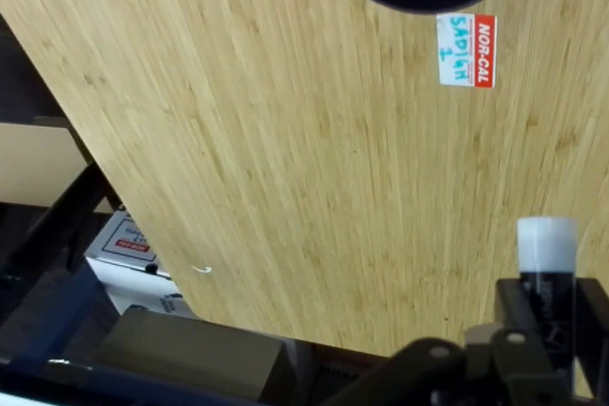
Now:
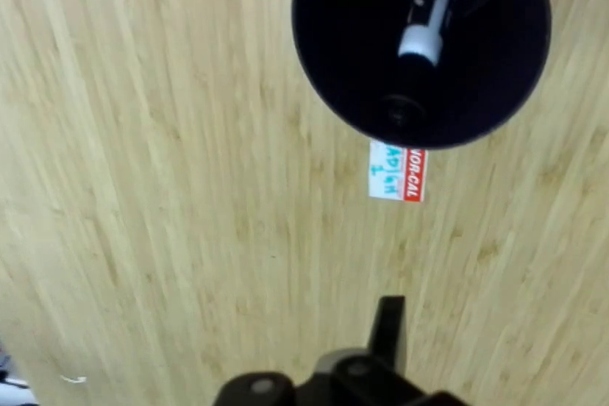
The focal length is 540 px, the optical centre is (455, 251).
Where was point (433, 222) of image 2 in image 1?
[507, 110]
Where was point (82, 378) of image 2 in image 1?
[209, 268]
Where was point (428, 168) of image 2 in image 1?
[498, 48]
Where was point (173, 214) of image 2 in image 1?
[262, 110]
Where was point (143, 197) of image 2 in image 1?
[234, 94]
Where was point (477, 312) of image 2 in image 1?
[558, 209]
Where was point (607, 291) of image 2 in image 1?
out of view
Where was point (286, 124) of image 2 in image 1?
[353, 8]
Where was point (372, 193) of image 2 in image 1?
[443, 79]
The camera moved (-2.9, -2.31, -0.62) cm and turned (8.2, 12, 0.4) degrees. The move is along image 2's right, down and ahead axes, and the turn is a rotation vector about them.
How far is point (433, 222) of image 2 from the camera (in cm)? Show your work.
In image 1: (507, 110)
Lens distortion: small
With the camera's turn undone = (507, 110) rotated by (-8.2, -12, -0.4) degrees = (393, 190)
Parallax in x = 393 − 433 = -40 px
Pixels from centre = 393 − 455 = -62 px
Depth = (focal length × move right − pixels from centre × move ahead) / parallax = (540 × (-2.9) − (-62) × (-0.62)) / (-40) = (-1566 − 38.44) / (-40) = -1604.44 / (-40) = 40.1 cm
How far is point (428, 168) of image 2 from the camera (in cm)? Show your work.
In image 1: (498, 48)
Lens distortion: small
With the camera's turn undone = (498, 48) rotated by (-8.2, -12, -0.4) degrees = (384, 132)
Parallax in x = 384 − 428 = -44 px
Pixels from centre = 384 − 455 = -71 px
Depth = (focal length × move right − pixels from centre × move ahead) / parallax = (540 × (-2.9) − (-71) × (-0.62)) / (-44) = (-1566 − 44.02) / (-44) = -1610.02 / (-44) = 36.6 cm
